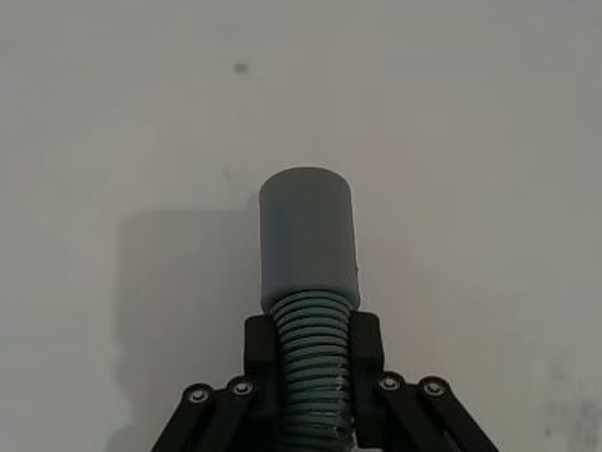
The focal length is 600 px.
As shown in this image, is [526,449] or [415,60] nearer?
[526,449]

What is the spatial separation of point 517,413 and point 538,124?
3.82 inches

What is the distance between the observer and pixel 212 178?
19.3 centimetres

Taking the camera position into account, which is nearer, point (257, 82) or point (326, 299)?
point (326, 299)

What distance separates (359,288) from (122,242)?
0.073 metres

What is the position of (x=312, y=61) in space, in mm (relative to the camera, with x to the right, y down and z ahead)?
(4, -59, 219)

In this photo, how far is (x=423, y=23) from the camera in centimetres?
22.9

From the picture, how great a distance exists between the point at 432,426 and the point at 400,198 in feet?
0.242

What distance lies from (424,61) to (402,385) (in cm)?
12.2

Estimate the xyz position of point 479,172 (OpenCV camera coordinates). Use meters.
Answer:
(0.057, -0.017, 0.193)

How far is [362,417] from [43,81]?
163 mm

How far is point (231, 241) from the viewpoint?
18.0 centimetres

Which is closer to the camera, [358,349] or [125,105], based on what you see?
[358,349]

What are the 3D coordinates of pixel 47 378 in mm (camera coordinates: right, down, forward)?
(-69, 41, 158)

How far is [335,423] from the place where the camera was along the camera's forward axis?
0.504 feet

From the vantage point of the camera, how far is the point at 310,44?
0.734 ft

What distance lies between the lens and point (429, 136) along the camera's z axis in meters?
0.201

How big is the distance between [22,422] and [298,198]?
0.322ft

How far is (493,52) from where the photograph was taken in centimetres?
22.1

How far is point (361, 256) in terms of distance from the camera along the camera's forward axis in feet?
0.583

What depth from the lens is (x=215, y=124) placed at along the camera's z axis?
0.671 ft
